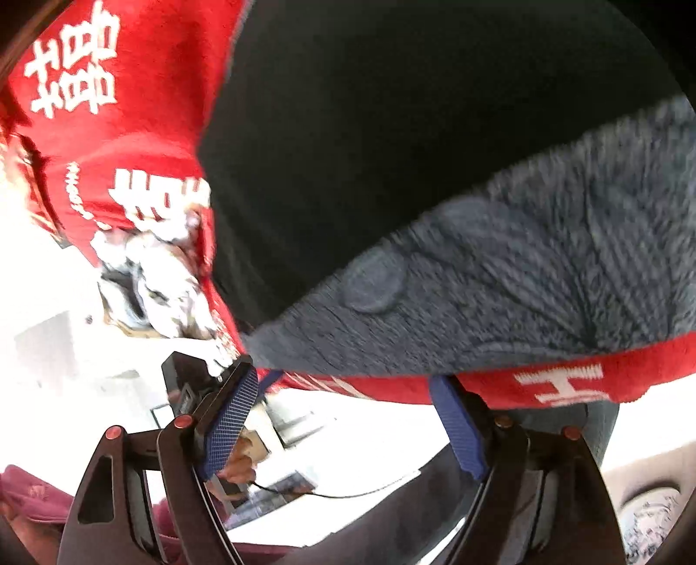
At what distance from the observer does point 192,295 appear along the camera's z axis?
0.68 metres

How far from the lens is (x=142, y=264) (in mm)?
623

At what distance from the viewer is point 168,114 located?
1.152 ft

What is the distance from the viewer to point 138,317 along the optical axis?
2.125 feet

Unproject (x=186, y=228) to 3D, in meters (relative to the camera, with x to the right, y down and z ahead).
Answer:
(-0.456, -0.194, 0.654)

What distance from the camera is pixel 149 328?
0.67 m

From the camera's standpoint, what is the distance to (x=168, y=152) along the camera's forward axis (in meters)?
0.46

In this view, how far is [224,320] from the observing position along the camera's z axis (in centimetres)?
62.7

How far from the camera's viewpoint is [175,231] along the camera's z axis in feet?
2.11

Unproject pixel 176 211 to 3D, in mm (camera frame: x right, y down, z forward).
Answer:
(-475, -241, 617)

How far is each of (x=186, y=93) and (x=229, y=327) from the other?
21.10 inches

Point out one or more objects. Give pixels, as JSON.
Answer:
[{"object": "red cloth", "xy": [109, 139]}]

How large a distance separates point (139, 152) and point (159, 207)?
0.652 feet
